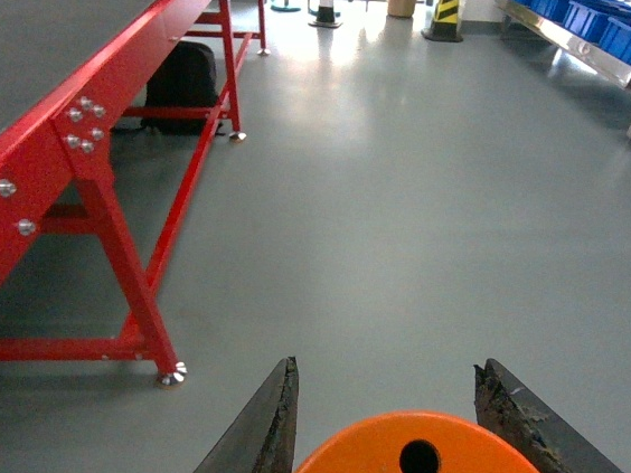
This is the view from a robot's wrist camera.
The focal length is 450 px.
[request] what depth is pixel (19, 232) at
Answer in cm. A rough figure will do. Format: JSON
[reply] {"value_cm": 54}
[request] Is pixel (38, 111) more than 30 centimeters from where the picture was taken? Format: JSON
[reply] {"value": true}
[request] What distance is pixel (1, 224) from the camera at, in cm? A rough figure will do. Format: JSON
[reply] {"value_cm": 52}
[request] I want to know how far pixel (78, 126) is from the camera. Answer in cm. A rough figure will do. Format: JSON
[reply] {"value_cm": 68}
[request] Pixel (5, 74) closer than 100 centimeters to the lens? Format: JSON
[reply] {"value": true}
